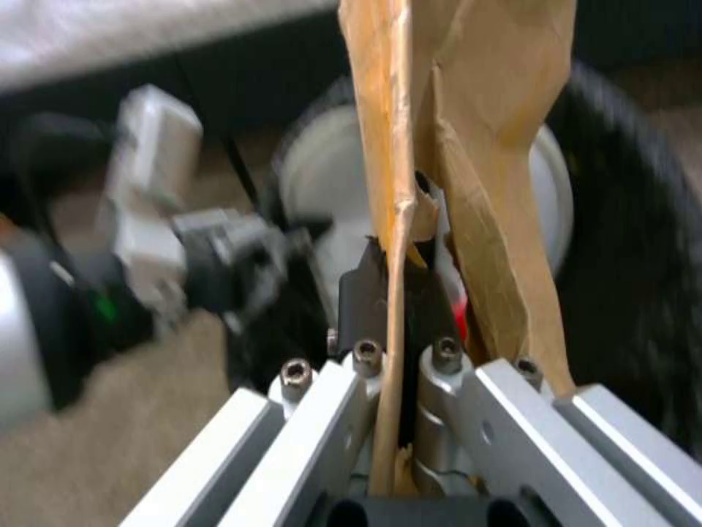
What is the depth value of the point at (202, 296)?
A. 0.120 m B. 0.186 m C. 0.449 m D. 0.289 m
B
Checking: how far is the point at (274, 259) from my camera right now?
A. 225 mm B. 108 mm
A
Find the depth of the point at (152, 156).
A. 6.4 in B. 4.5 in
A
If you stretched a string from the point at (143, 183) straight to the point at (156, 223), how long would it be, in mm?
17 mm
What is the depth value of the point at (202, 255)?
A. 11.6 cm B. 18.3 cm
B
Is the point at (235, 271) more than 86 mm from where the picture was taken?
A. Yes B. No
A
